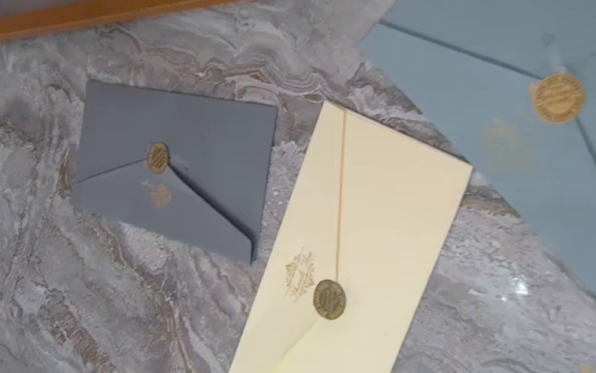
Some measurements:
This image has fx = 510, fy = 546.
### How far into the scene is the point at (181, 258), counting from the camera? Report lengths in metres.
About 0.419 m

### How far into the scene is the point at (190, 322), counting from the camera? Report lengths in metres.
About 0.412 m

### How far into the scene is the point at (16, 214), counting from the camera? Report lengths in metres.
About 0.550 m

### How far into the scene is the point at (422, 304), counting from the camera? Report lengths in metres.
About 0.307 m

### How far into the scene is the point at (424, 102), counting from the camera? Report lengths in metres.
About 0.308 m

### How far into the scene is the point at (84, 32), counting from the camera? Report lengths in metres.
About 0.496 m

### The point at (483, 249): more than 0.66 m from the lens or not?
No

